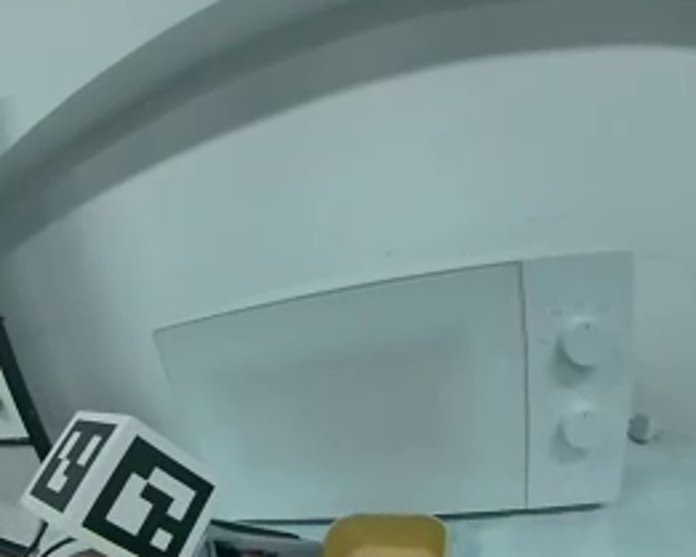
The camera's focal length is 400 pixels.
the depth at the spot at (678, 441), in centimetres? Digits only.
41.9
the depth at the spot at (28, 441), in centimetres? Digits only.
69.7
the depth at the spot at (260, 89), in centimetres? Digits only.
78.2
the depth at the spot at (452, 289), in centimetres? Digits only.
33.5
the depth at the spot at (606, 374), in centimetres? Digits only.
31.0
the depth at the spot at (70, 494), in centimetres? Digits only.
14.1
